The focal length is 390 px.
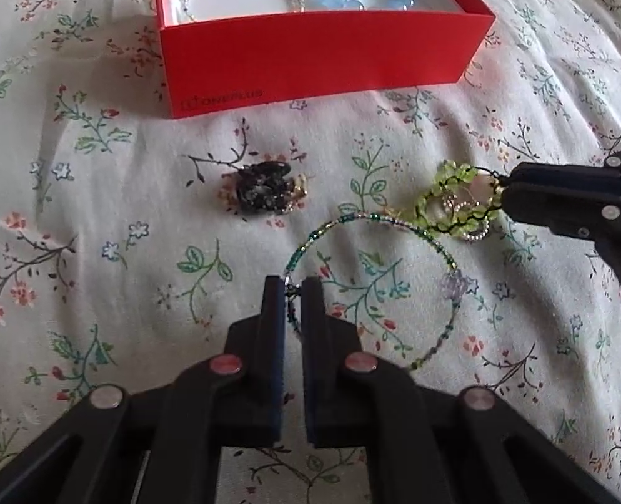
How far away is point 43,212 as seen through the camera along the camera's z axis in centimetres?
13.9

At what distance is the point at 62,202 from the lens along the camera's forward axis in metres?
0.14

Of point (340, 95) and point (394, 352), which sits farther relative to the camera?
point (340, 95)

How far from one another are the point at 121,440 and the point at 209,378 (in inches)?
0.95

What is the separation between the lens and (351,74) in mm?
181

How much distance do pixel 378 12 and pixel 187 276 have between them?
141mm

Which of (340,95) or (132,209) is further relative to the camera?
(340,95)

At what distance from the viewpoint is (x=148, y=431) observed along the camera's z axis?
0.225 ft

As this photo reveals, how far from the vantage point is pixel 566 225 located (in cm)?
12.4

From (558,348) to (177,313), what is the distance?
0.581 ft

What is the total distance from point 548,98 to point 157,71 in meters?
0.26

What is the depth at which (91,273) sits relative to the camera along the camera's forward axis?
139 millimetres

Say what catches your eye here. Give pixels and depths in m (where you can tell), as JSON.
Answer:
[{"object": "thin green-and-purple beaded necklace", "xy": [445, 262]}, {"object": "lime-green beaded bracelet", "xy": [438, 191]}, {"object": "red box", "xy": [307, 63], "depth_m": 0.165}, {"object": "dark beaded bracelet", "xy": [263, 191]}]

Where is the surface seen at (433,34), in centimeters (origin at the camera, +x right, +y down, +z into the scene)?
(6.6, -11.0, 16.8)

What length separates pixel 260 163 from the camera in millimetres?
158

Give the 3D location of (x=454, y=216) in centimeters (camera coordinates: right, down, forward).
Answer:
(7.0, -1.6, 17.7)

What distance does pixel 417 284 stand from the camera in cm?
16.9

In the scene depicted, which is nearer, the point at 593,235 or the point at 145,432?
the point at 145,432
